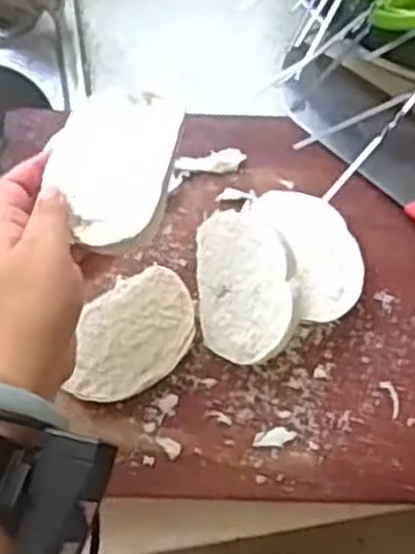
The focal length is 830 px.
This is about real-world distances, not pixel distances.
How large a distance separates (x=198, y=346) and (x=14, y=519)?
0.673 ft

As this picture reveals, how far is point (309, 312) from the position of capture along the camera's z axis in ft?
1.801

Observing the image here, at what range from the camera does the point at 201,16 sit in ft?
2.263

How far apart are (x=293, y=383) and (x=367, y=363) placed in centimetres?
5.3

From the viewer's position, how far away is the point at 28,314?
0.436 metres

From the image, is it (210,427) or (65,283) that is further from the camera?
(210,427)

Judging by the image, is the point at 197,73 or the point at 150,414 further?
the point at 197,73

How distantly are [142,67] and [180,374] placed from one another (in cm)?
26.3

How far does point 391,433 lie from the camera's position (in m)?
0.539

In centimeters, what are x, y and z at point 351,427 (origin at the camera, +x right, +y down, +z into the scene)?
(9.6, 10.0, 54.5)

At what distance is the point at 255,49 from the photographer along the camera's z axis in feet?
2.187

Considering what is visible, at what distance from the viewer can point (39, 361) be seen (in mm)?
439

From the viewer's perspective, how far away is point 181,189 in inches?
24.07

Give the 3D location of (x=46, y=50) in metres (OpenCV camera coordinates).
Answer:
(-0.136, -0.193, 0.724)

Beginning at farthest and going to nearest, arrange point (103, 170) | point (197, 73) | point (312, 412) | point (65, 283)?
1. point (197, 73)
2. point (312, 412)
3. point (103, 170)
4. point (65, 283)

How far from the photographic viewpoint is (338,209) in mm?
584

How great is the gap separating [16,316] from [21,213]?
0.226 ft

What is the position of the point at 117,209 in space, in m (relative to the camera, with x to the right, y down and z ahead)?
(-0.052, -0.039, 0.487)

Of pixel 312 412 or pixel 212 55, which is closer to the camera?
pixel 312 412

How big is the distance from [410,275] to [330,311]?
7.0 cm

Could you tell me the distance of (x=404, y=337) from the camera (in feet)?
1.855

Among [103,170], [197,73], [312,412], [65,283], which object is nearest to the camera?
[65,283]

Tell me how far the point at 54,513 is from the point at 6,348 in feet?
0.293
